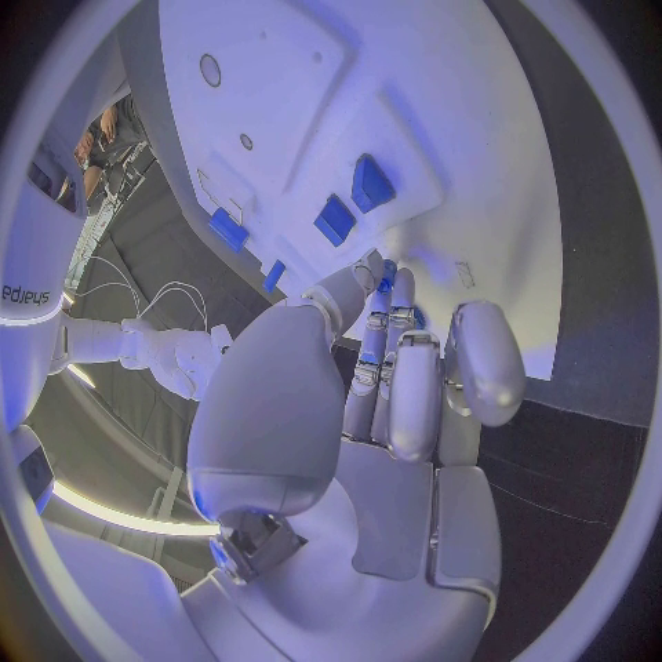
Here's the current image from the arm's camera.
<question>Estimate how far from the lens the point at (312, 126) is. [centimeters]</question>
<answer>Around 7.8 cm</answer>
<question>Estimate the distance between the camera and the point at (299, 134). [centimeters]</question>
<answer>Around 8.5 cm</answer>
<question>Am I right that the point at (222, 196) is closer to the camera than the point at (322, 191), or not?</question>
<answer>No</answer>
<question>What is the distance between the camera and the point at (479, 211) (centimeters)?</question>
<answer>Around 6.8 cm</answer>
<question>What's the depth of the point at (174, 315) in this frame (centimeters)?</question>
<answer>Around 101.0 cm</answer>
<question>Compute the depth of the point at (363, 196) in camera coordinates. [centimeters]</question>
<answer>Around 7.9 cm</answer>
